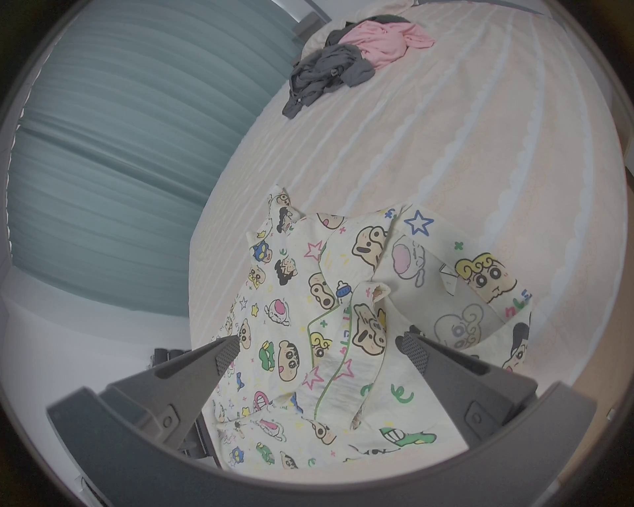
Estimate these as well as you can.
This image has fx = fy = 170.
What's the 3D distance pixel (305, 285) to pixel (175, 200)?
1580mm.
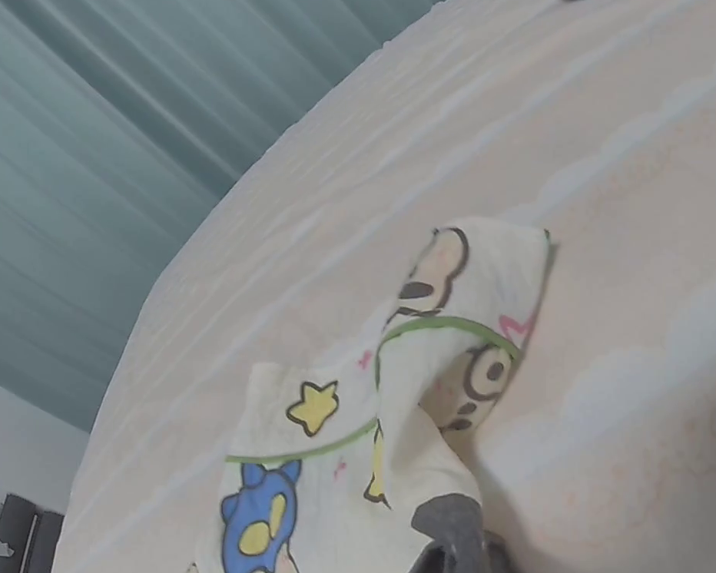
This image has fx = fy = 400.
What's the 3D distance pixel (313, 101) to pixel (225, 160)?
330mm.
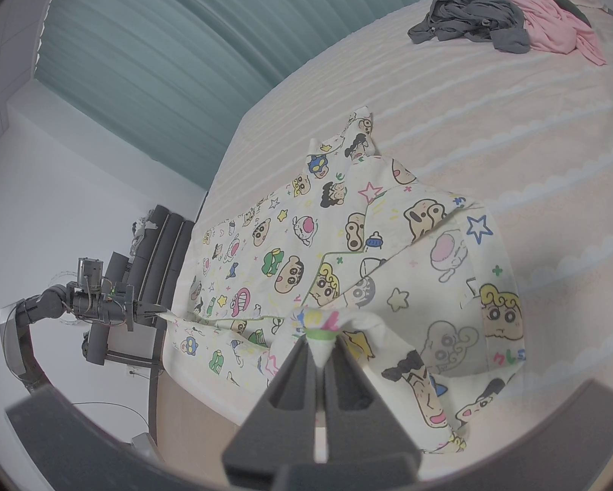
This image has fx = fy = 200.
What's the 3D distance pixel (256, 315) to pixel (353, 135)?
311mm.
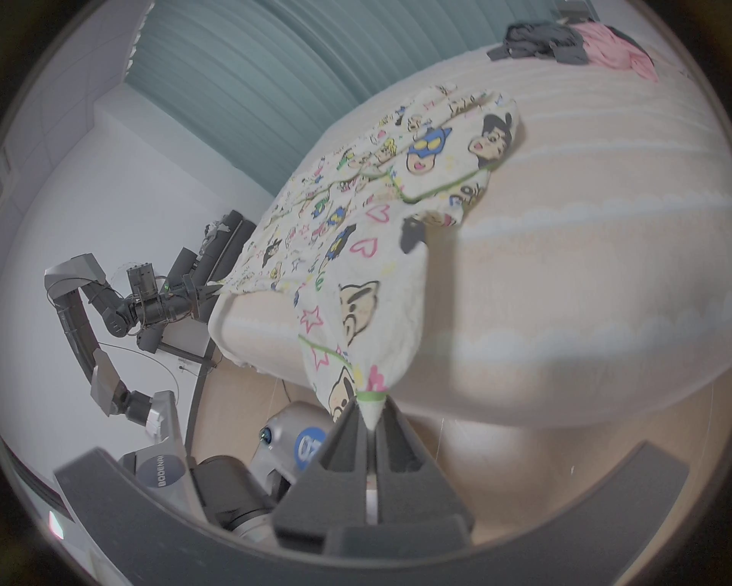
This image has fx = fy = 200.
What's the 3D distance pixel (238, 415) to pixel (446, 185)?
1495mm.
